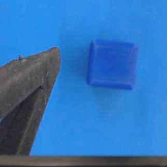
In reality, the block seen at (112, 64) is 4 centimetres wide.
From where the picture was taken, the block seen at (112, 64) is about 26 centimetres away.
